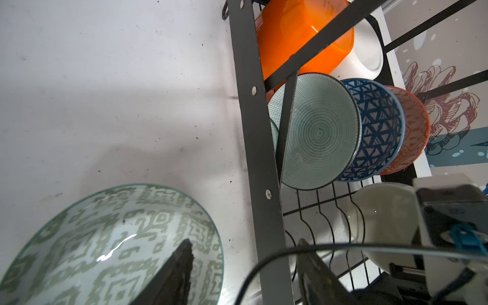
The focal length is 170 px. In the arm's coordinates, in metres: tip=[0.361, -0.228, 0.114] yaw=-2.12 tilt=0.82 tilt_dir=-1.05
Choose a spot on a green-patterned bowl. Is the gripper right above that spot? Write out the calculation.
Green-patterned bowl: pixel (105, 238)
Spot straight below the gripper: (215, 232)
Error right in the image: about -0.075 m
Error up in the image: about -0.004 m
Image right, in the arm's axes = (cos(yaw), sin(yaw)) = (cos(-2.12), sin(-2.12)) = (-0.522, -0.853)
Image up, in the arm's axes = (-sin(yaw), cos(yaw)) = (0.853, -0.522)
Move = error right * image right + error up * image up = -0.075 * (-0.522, -0.853) + (-0.004) * (0.853, -0.522) = (0.036, 0.066) m
New position = tip + move = (0.361, -0.228) + (0.036, 0.066) = (0.397, -0.162) m
Length of the move = sqrt(0.036^2 + 0.066^2) = 0.075 m
Lined up (within 0.02 m)? 0.075 >= 0.02, so no
